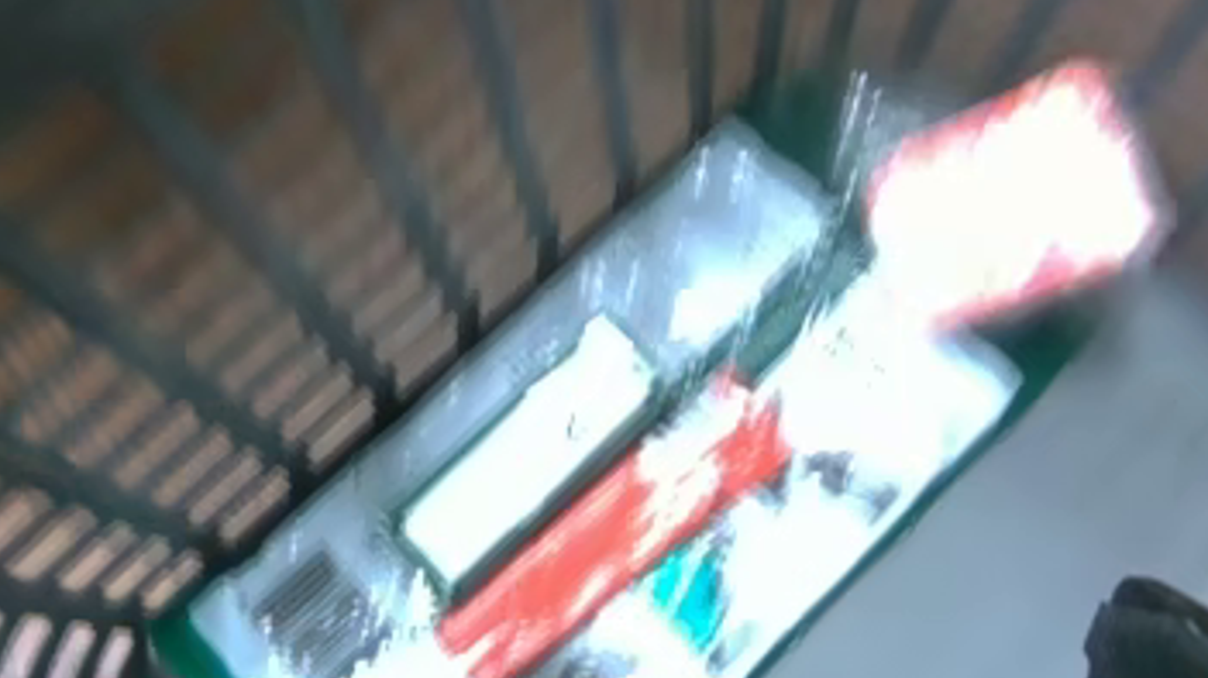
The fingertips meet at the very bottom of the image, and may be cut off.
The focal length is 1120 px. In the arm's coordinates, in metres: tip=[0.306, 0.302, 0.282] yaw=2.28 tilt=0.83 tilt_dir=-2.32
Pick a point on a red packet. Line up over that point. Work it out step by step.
Red packet: pixel (1016, 201)
Spot straight below the gripper: (615, 674)
Error right in the picture: about 0.124 m
Error up in the picture: about 0.134 m
Picture right, in the arm's axes = (cos(yaw), sin(yaw)) = (cos(2.28), sin(2.28)) = (-0.651, 0.759)
Picture up, in the arm's axes = (-sin(yaw), cos(yaw)) = (-0.759, -0.651)
Move = error right * picture right + error up * picture up = 0.124 * (-0.651, 0.759) + 0.134 * (-0.759, -0.651) = (-0.182, 0.007) m
New position = tip + move = (0.306, 0.302) + (-0.182, 0.007) = (0.124, 0.309) m
Length of the move = sqrt((-0.182)^2 + 0.007^2) = 0.182 m
Lined up before moving (within 0.02 m)? 0.182 >= 0.02, so no
